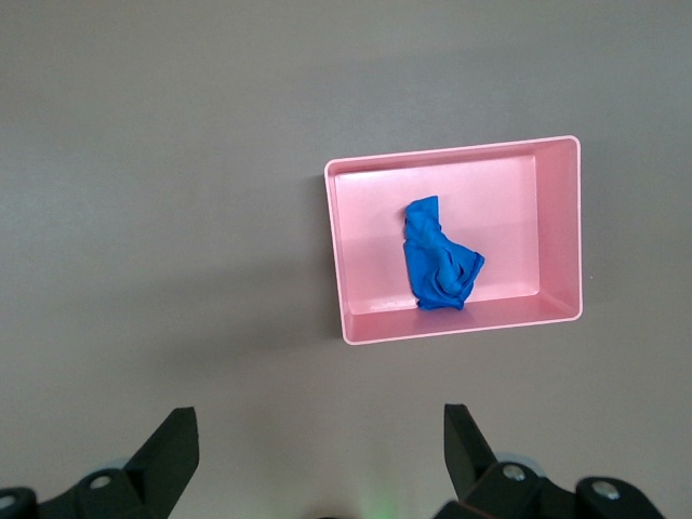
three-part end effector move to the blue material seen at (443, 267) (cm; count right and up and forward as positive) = [14.3, 0.5, 40.1]
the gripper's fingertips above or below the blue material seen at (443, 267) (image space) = below
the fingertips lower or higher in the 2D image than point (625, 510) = higher
